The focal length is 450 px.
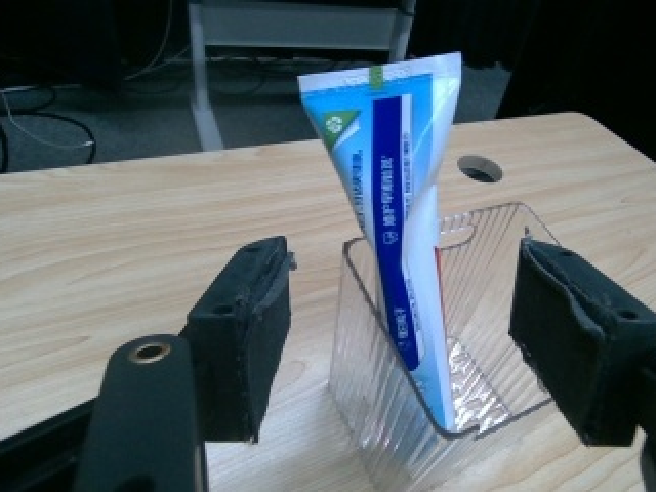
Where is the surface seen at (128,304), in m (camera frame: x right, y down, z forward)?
(-0.129, 0.038, 0.297)

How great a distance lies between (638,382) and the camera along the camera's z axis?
0.066 m

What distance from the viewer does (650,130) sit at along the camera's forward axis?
0.967m

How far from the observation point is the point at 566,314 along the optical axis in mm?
75

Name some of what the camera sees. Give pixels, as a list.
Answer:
- clear ribbed plastic holder (482,339)

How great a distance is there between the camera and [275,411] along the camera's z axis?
0.845 feet

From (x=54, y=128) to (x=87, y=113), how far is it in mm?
118

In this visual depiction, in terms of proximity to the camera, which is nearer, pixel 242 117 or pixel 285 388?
pixel 285 388

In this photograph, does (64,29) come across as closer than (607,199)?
No

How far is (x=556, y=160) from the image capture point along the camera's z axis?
19.30 inches

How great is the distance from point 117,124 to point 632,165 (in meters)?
1.488

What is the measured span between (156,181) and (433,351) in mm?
292

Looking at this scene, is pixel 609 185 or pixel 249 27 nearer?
pixel 609 185

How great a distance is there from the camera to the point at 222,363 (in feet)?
0.234

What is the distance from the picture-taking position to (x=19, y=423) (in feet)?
0.786

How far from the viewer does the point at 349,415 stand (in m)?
0.243

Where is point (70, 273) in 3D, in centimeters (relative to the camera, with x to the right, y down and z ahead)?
(-17.1, 1.9, 30.9)

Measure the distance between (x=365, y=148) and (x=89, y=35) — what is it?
144.1cm
